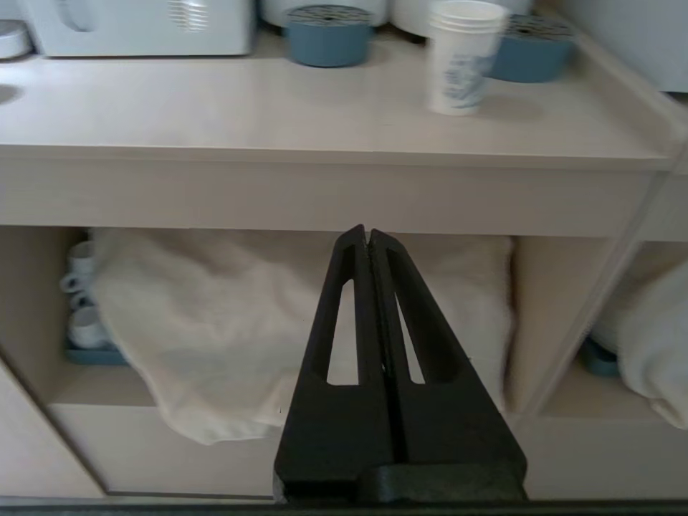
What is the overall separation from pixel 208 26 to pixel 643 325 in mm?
783

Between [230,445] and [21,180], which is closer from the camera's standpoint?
[21,180]

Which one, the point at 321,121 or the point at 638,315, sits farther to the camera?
the point at 638,315

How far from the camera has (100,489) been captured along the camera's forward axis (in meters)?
0.96

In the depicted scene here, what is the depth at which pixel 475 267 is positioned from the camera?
766 mm

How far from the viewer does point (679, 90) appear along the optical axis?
0.54 m

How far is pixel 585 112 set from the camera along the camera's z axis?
53.1 centimetres

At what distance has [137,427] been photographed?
2.656 ft

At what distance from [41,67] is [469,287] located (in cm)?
68.0

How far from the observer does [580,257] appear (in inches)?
23.80

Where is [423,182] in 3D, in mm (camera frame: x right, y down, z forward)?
(80, -76, 476)

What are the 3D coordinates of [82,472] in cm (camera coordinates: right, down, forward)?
(-51.9, 42.6, 90.4)

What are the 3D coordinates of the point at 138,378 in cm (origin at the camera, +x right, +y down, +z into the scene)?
(-36.1, 21.0, 80.7)

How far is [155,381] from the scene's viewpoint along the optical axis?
0.75m

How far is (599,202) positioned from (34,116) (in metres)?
0.60

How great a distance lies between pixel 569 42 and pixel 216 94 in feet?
1.40

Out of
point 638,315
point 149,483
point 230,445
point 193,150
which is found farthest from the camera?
point 149,483

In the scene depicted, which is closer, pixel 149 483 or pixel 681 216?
pixel 681 216

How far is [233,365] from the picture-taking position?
79.1cm

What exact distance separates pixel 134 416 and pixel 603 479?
2.974 ft

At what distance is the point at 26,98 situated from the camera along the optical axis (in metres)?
0.52

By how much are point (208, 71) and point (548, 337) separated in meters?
0.60

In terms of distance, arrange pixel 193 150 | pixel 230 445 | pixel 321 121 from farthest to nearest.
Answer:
1. pixel 230 445
2. pixel 321 121
3. pixel 193 150
